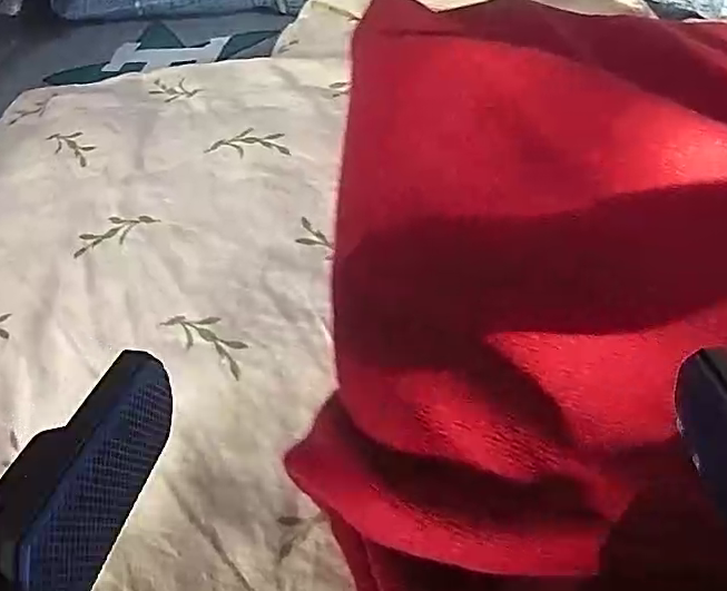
the depth at the surface at (354, 403)?
0.142 m.

camera to the surface at (674, 580) distance pls
0.103 m.

How far is the surface at (422, 161) from me, looking through this camera?
0.162 m.

What depth would a depth sensor at the camera report for the surface at (401, 134)?
0.166 m.

Between the surface at (354, 403) and the surface at (665, 460), what's the distance?
0.063 m.

How far away does the surface at (665, 460) sit from the point where this was shot?
0.121 m.

Camera-to-surface at (602, 494) range?
0.122 m.

